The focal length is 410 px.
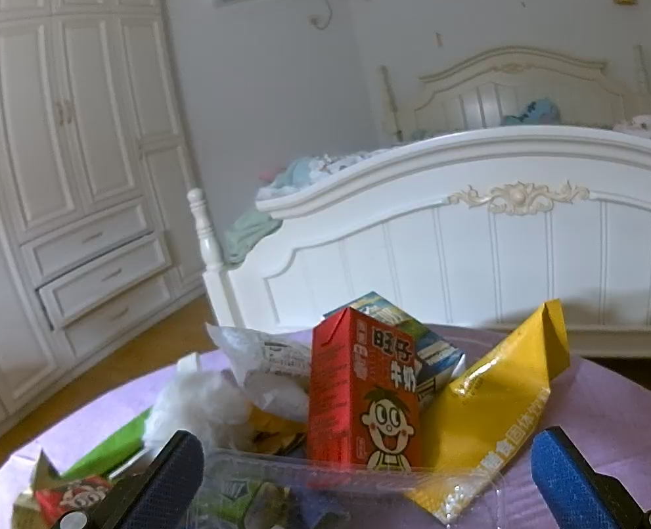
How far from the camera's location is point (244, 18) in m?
2.600

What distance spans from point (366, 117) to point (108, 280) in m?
2.197

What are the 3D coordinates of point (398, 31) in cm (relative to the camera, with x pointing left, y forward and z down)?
(-50.3, 270.9, -180.3)

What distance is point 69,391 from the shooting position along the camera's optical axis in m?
1.691

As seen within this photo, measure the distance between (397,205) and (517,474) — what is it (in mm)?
837

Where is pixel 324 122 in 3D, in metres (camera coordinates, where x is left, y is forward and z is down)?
(0.020, 2.974, -1.084)

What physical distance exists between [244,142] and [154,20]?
47.01 inches

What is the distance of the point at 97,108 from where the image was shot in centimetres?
201.2

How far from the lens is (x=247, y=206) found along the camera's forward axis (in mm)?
2955

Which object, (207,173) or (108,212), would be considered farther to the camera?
(207,173)

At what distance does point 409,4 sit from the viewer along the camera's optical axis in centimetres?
258.8

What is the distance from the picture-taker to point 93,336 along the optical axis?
6.393ft

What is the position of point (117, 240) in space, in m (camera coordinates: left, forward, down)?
(1.202, 2.146, -0.172)

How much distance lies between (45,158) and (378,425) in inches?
90.07

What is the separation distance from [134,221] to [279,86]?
142.3cm

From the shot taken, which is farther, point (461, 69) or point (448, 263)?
point (461, 69)

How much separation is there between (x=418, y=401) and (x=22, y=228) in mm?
2151

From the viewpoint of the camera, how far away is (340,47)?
9.428 feet

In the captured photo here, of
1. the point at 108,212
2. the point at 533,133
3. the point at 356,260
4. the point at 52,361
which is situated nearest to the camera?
the point at 533,133

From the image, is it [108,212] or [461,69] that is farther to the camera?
[461,69]

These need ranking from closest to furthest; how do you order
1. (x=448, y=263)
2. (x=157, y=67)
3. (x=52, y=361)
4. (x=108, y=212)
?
1. (x=448, y=263)
2. (x=52, y=361)
3. (x=108, y=212)
4. (x=157, y=67)

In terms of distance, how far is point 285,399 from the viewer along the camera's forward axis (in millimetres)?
207

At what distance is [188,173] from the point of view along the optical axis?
2651mm
